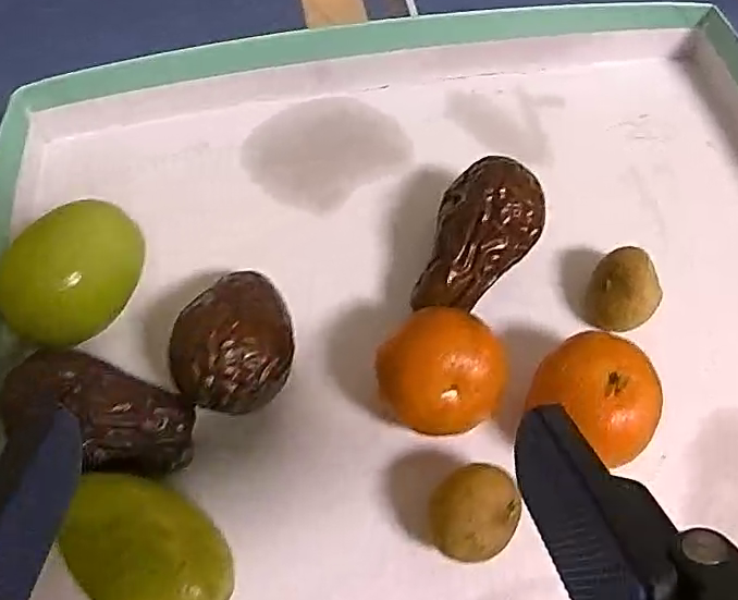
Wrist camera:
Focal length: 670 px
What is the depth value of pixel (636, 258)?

193 millimeters

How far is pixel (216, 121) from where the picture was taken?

236 millimeters

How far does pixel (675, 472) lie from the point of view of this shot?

186 millimeters

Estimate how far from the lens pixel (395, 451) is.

188 millimeters

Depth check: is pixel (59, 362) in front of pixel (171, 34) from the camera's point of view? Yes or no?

yes

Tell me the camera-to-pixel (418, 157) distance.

231 millimeters

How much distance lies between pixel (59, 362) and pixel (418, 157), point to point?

138 millimeters

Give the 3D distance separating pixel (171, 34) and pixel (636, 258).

200 millimeters

